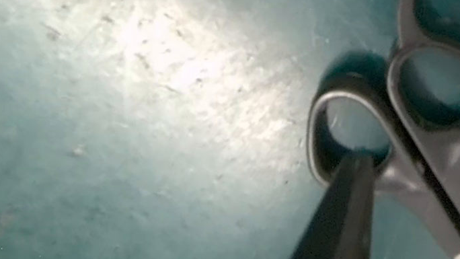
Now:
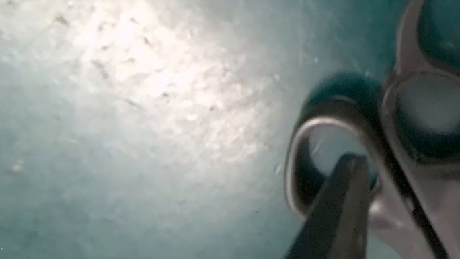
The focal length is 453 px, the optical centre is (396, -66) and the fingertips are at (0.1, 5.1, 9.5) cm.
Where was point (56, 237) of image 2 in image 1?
[114, 211]
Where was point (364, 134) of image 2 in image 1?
[374, 105]
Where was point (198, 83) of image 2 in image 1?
[225, 68]
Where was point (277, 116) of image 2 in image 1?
[297, 94]
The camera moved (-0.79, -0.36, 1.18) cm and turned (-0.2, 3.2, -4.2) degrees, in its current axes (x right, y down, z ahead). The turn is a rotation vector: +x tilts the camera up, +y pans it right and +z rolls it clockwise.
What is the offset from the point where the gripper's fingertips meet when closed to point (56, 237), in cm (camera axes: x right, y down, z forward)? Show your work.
Match in image 1: (114, 211)
Lens distortion: small
Corrected for the turn = (114, 211) rotated by (0.2, -3.2, 4.2) degrees = (58, 196)
Disparity in y = 196 − 237 = -41 px
Pixels from centre = 196 − (-66) = 262 px
Depth = (focal length × move down − pixels from centre × move ahead) ÷ disparity = (453 × (-0.36) − 262 × 1.18) ÷ (-41) = (-163.08 − 309.16) ÷ (-41) = -472.24 ÷ (-41) = 11.5 cm
Right of the camera ≈ -8.7 cm
Down from the camera ≈ 7.2 cm
From the fingertips = (right, down, depth) − fingertips = (-8.7, 7.2, 11.5) − (0.1, 5.1, 9.5) = (-8.8, 2.1, 2.0) cm
Is that point where the fingertips would close? no
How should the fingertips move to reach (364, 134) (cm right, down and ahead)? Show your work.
Match in image 1: (374, 105)
Lens distortion: small
Corrected for the turn = (374, 105) rotated by (0.2, -3.2, 4.2) degrees = (336, 101)
Disparity in y = 101 − 134 = -33 px
Pixels from centre = 101 − (-66) = 167 px
Depth = (focal length × move down − pixels from centre × move ahead) ÷ disparity = (453 × (-0.36) − 167 × 1.18) ÷ (-33) = (-163.08 − 197.06) ÷ (-33) = -360.14 ÷ (-33) = 10.9 cm
Right of the camera ≈ -0.8 cm
Down from the camera ≈ 4.5 cm
From the fingertips = (right, down, depth) − fingertips = (-0.8, 4.5, 10.9) − (0.1, 5.1, 9.5) = (-0.9, -0.6, 1.4) cm
Is that point where the fingertips would close? maybe
